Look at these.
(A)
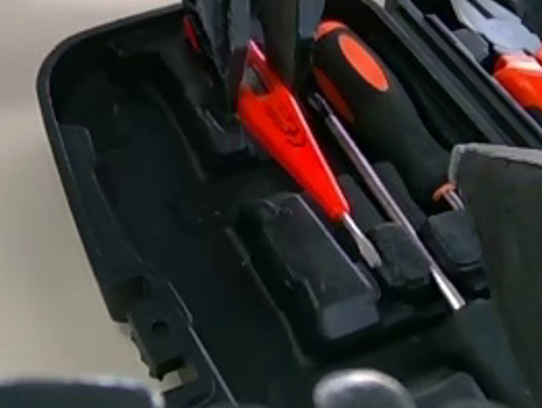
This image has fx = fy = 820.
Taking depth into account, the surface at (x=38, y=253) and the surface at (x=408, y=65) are 0.147 m apart.
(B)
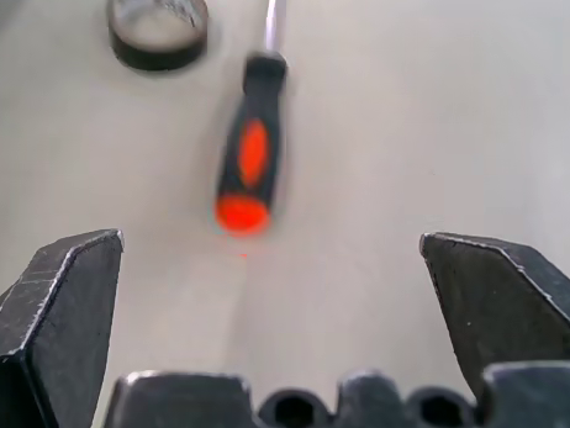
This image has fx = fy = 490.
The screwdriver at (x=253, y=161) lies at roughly 0.205 m from the camera.
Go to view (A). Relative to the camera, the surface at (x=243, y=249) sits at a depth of 0.261 m.
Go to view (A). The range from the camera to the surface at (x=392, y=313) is 0.247 m.
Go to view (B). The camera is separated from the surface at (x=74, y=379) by 0.067 m.
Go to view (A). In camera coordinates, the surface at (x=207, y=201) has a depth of 0.269 m.
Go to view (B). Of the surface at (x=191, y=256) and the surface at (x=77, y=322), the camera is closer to the surface at (x=77, y=322).
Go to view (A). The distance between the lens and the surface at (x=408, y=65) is 0.301 m.
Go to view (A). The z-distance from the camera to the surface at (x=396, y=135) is 0.282 m.
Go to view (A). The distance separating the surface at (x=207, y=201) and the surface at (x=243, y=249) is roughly 0.021 m.
